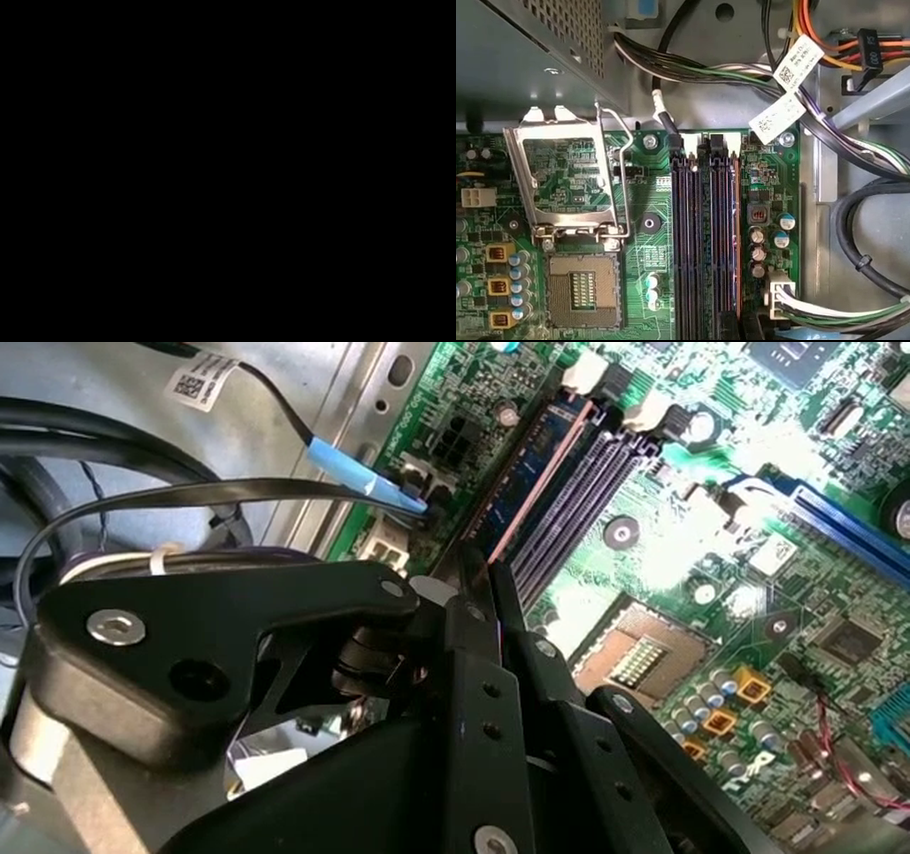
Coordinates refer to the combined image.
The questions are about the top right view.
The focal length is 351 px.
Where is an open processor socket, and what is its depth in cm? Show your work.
Pixel: (586, 287)
Endpoints: (547, 292), (619, 291)
Size in the image = sqrt((619 - 547)^2 + (292 - 291)^2) = 72 px
Real size: about 4.0 cm
Depth = focal length * real size / size in the image = 351 * 4.0 / 72 = 19.5 cm
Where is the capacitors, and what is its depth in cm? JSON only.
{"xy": [758, 236], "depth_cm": 17.7}
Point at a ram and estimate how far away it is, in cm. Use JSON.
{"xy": [737, 238], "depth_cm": 17.8}
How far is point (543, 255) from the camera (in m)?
0.192
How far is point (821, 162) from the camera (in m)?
0.190
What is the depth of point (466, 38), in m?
0.093
